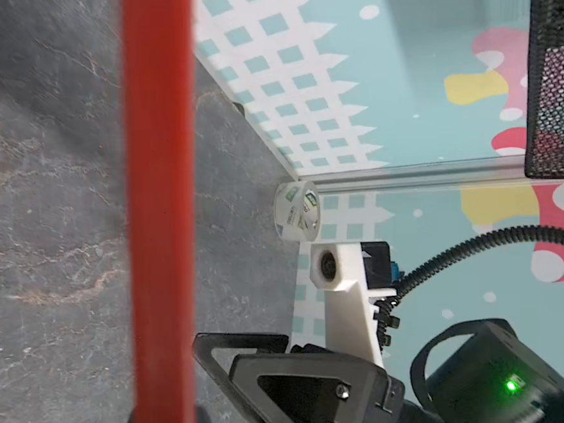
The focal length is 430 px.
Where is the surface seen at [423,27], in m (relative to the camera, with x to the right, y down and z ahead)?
(0.155, -0.203, 0.587)

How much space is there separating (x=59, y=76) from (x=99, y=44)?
0.228 ft

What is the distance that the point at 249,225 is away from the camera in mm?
724

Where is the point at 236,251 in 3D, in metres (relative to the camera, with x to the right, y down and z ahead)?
(-0.073, 0.058, 0.667)

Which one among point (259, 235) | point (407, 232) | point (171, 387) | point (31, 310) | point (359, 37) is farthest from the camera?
point (407, 232)

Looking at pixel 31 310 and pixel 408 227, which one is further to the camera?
pixel 408 227

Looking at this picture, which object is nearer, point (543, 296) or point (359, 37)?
point (359, 37)

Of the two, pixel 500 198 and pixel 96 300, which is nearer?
pixel 96 300

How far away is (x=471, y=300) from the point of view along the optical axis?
83.1cm

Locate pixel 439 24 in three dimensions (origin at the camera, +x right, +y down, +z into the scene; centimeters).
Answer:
(17.0, -20.3, 58.2)

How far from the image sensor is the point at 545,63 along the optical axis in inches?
15.34

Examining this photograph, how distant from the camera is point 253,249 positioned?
0.73 m

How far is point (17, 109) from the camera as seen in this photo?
30.8cm

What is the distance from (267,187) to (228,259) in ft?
0.66

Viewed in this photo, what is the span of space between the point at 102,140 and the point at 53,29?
105 millimetres

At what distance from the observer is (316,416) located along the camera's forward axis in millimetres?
255

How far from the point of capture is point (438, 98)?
0.71m

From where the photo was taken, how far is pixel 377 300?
12.27 inches

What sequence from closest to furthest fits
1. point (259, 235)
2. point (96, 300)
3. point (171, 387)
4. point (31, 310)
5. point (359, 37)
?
point (171, 387) → point (31, 310) → point (96, 300) → point (359, 37) → point (259, 235)

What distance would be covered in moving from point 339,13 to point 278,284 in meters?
0.44

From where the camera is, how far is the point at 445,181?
88.6cm

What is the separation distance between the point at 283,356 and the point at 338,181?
0.71 metres

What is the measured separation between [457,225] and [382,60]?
0.35 metres
